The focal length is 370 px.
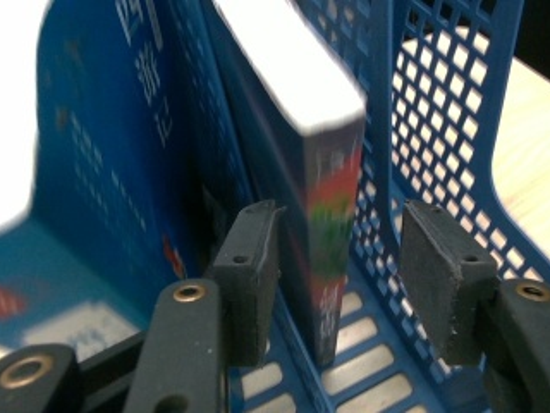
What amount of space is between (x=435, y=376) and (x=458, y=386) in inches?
0.94

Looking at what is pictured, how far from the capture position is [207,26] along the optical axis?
14.4cm

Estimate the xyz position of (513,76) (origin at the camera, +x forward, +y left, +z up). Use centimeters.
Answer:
(47.2, -31.8, 17.4)

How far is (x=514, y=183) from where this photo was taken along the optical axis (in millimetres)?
371

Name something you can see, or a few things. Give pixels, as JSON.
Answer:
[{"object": "upright book", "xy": [318, 172]}]

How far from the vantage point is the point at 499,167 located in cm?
38.2

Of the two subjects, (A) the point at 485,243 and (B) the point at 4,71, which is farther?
(A) the point at 485,243

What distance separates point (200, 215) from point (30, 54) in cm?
19.9

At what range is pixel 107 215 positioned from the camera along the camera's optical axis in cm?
10.8

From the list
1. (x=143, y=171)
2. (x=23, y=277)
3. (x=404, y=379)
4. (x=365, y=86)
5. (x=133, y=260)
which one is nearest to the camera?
(x=23, y=277)

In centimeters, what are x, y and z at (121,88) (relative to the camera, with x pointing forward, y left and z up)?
(15.6, 6.2, 4.8)

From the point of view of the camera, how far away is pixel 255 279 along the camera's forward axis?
0.074 metres

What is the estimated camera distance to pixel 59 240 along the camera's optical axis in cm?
7.7

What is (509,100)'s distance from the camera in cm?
44.4

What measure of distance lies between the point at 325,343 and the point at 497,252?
0.147m

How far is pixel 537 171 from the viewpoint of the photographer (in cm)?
37.8

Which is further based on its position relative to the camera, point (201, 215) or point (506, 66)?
point (201, 215)

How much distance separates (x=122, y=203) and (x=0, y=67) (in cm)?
4.8
